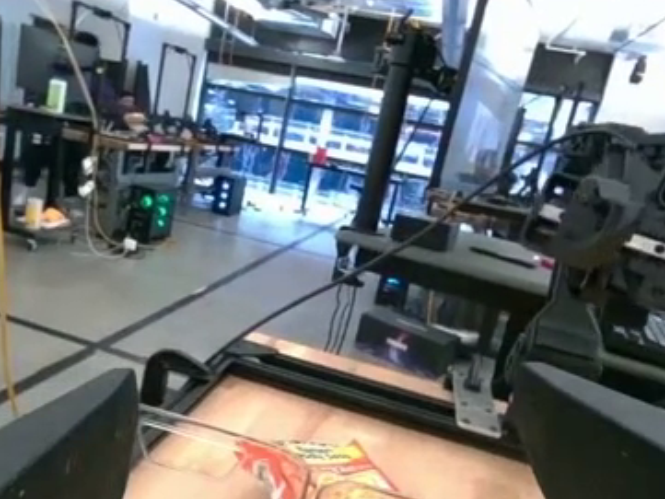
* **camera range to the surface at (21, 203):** 13.4 ft
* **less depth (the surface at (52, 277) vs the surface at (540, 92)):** the surface at (52, 277)
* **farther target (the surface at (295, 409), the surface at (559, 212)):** the surface at (295, 409)
